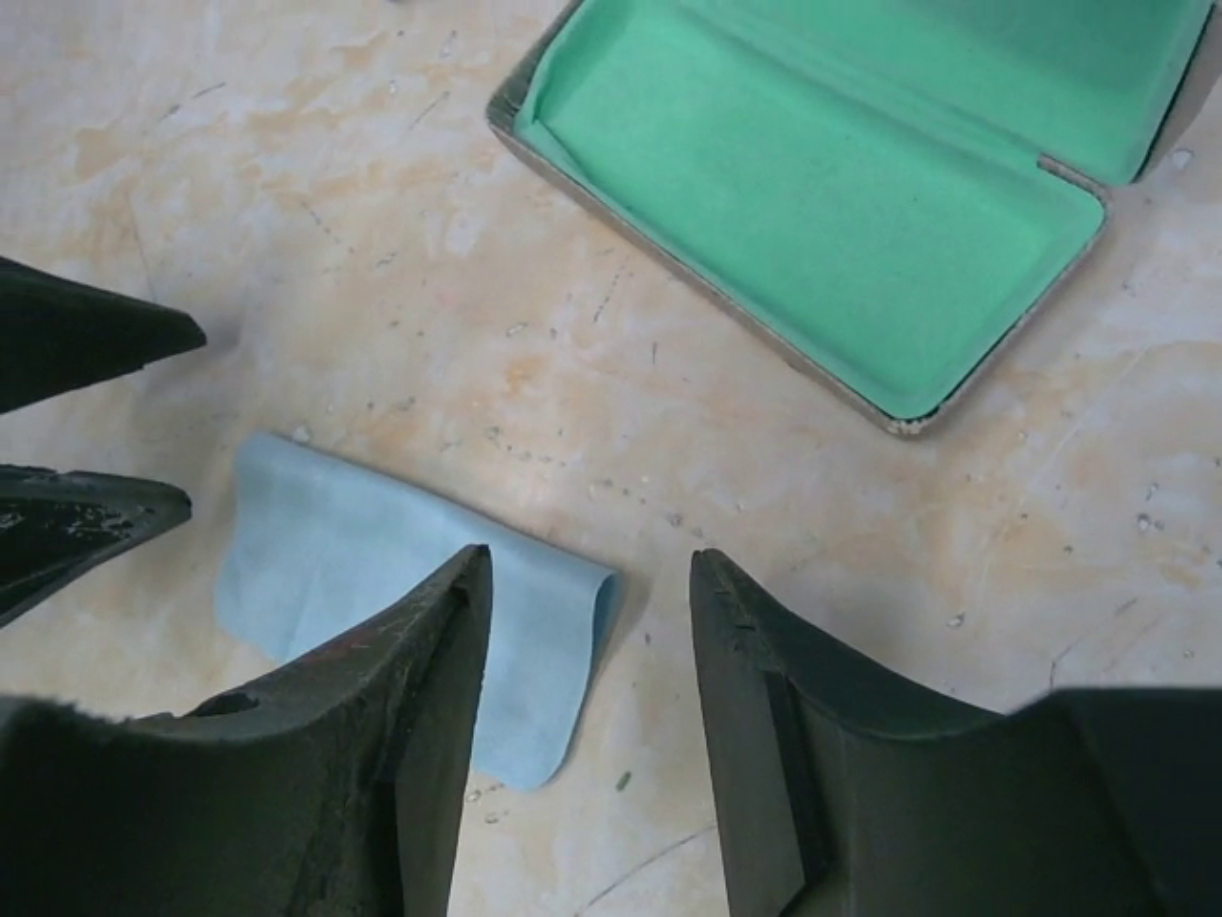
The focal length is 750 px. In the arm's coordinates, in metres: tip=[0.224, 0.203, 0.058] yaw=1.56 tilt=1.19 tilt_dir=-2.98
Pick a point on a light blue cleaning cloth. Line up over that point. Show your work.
Light blue cleaning cloth: at (337, 539)
Spot straight below the gripper: (666, 591)
Offset right in the picture ~ -0.107 m
Offset up in the picture ~ 0.021 m
Picture right, in the arm's axes = (cos(yaw), sin(yaw)) = (cos(1.56), sin(1.56)) = (0.011, 1.000)
Picture up, in the arm's axes = (-sin(yaw), cos(yaw)) = (-1.000, 0.011)
Move = offset right * picture right + offset up * picture up = -0.107 * (0.011, 1.000) + 0.021 * (-1.000, 0.011) = (-0.022, -0.107) m
New position = tip + move = (0.224, 0.203) + (-0.022, -0.107) = (0.202, 0.096) m
Distance to move = sqrt((-0.022)**2 + (-0.107)**2) = 0.109 m
Lined up to begin with (within 0.02 m)? 0.109 >= 0.02, so no
